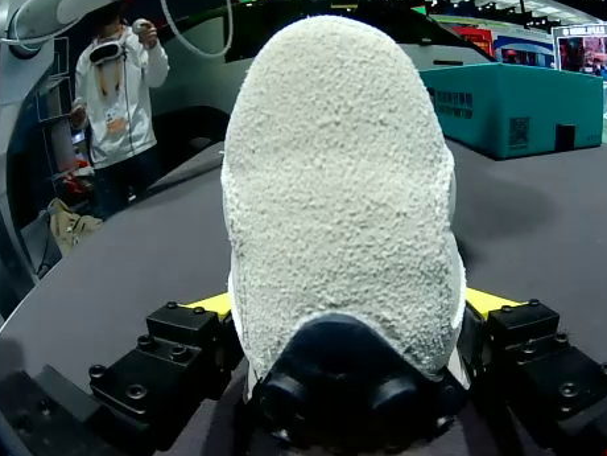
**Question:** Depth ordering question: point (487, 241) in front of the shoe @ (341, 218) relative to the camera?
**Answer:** No

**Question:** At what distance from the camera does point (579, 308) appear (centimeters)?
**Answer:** Roughly 9.1 cm.

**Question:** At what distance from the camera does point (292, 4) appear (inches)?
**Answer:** Close to 77.6 in.

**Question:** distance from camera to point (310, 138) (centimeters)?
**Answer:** I'd estimate 6.5 cm.

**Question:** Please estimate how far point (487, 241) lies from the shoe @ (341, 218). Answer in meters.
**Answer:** It's about 0.166 m.

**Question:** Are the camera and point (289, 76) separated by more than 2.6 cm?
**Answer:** Yes

